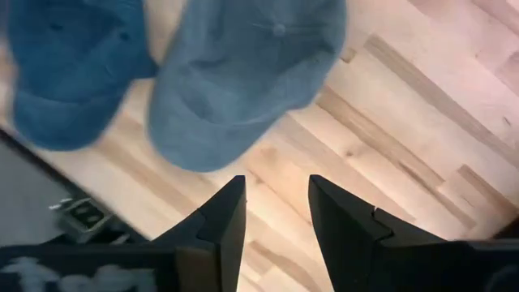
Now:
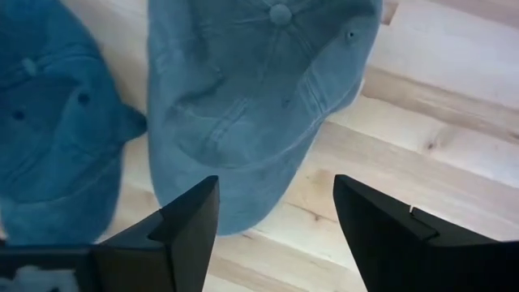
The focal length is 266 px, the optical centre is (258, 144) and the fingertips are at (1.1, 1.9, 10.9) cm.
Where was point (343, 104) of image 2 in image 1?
[300, 104]
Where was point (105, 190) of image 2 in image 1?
[106, 110]
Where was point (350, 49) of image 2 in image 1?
[313, 70]
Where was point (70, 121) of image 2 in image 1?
[107, 48]
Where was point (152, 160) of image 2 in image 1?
[153, 98]
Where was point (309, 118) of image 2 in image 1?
[275, 103]
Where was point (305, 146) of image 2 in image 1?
[267, 124]
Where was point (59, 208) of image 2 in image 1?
[67, 112]
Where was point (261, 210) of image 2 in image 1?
[220, 162]
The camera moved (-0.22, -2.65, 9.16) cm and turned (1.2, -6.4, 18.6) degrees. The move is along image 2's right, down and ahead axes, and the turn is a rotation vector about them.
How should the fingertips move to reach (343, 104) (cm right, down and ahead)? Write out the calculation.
Same point in image 1: (300, 104)
Lens distortion: small
With the camera's turn undone = (300, 104) rotated by (-1.2, 6.4, -18.6) degrees = (316, 92)
Parallax in x = 316 - 343 = -27 px
Pixels from centre = 316 - 258 = 58 px
Depth = (focal length × move right - pixels from centre × move ahead) / parallax = (266 × (-0.22) - 58 × 9.16) / (-27) = (-58.52 - 531.28) / (-27) = -589.8 / (-27) = 21.8 cm
Right of the camera = (x - centre x) × depth / focal length = (343 - 258) × 21.8 / 266 = 7.0 cm
Down from the camera = (y - centre y) × depth / focal length = (104 - 144) × 21.8 / 266 = -3.3 cm
Offset = (right, down, depth) - fingertips = (7.0, -3.3, 21.8) - (1.1, 1.9, 10.9) = (5.9, -5.2, 10.9) cm
Is that point where the fingertips would close? no
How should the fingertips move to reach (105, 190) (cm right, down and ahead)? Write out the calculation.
Same point in image 1: (106, 110)
Lens distortion: small
With the camera's turn undone = (106, 110) rotated by (-1.2, 6.4, -18.6) degrees = (141, 160)
Parallax in x = 141 - 105 = 36 px
Pixels from centre = 141 - 258 = -117 px
Depth = (focal length × move right - pixels from centre × move ahead) / parallax = (266 × (-0.22) - (-117) × 9.16) / 36 = (-58.52 - (-1071.72)) / 36 = 1013.2 / 36 = 28.1 cm
Right of the camera ≈ -16.4 cm
Down from the camera ≈ 4.8 cm
Offset = (right, down, depth) - fingertips = (-16.4, 4.8, 28.1) - (1.1, 1.9, 10.9) = (-17.5, 2.9, 17.2) cm
Is that point where the fingertips would close? no
